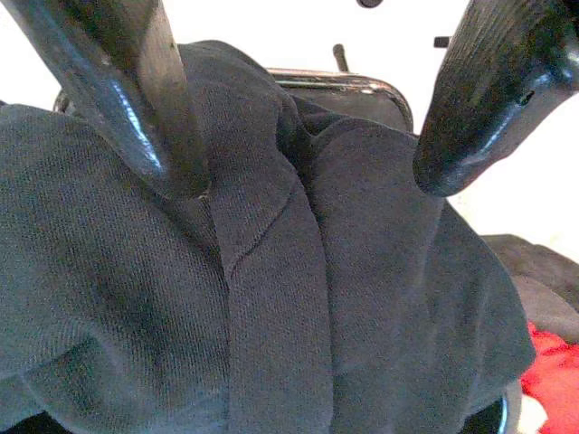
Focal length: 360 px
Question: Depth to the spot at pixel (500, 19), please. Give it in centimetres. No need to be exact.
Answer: Around 6 cm.

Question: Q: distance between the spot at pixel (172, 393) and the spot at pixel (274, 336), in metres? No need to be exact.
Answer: Around 0.03 m.

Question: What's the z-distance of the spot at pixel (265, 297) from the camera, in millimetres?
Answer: Around 95 mm.

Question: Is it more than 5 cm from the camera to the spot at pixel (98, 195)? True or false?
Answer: True.

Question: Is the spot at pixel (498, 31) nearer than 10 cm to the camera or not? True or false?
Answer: True.

